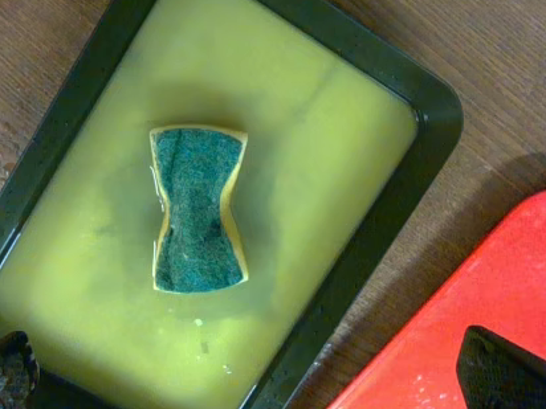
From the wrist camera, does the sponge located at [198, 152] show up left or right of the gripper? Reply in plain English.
Left, judging by the image.
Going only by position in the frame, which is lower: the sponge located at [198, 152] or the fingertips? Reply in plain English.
In the frame, the fingertips appear lower than the sponge located at [198, 152].
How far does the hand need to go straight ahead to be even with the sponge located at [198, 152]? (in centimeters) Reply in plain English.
About 14.7 cm, forward only.
